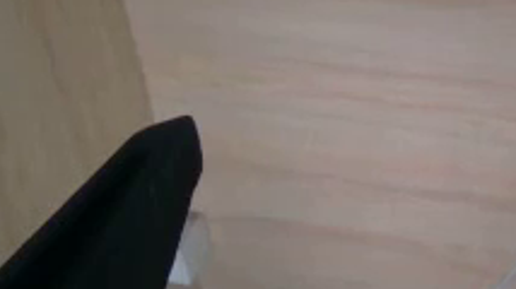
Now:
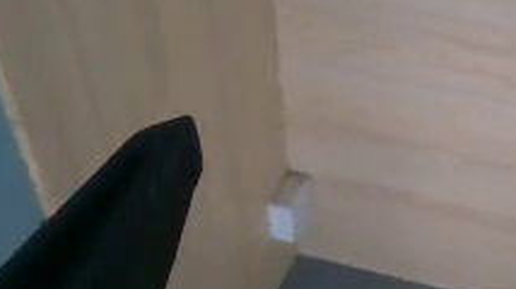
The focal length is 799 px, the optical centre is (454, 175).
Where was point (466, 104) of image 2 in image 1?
[344, 130]
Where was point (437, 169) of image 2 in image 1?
[327, 197]
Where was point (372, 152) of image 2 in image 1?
[258, 186]
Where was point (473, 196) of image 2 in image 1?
[367, 221]
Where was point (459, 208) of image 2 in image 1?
[355, 234]
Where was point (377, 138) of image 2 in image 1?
[260, 171]
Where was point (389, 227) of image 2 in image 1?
[288, 259]
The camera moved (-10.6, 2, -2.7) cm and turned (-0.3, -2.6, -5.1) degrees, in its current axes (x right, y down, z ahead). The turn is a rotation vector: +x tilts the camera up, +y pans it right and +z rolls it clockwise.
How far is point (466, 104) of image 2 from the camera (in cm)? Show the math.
Match in image 1: (344, 130)
Lens distortion: small
With the camera's turn undone = (344, 130) rotated by (0.3, 2.6, 5.1) degrees = (385, 118)
Shift in x = 385 − 466 = -81 px
Pixels from centre = 385 − 454 = -69 px
Depth = (focal length × move right − pixels from centre × move ahead) / shift = (799 × (-10.6) − (-69) × (-2.7)) / (-81) = (-8469.4 − 186.3) / (-81) = -8655.7 / (-81) = 106.9 cm
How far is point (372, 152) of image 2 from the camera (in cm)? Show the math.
Match in image 1: (258, 186)
Lens distortion: small
With the camera's turn undone = (258, 186) rotated by (0.3, 2.6, 5.1) degrees = (296, 166)
Shift in x = 296 − 372 = -76 px
Pixels from centre = 296 − 454 = -158 px
Depth = (focal length × move right − pixels from centre × move ahead) / shift = (799 × (-10.6) − (-158) × (-2.7)) / (-76) = (-8469.4 − 426.6) / (-76) = -8896 / (-76) = 117.1 cm
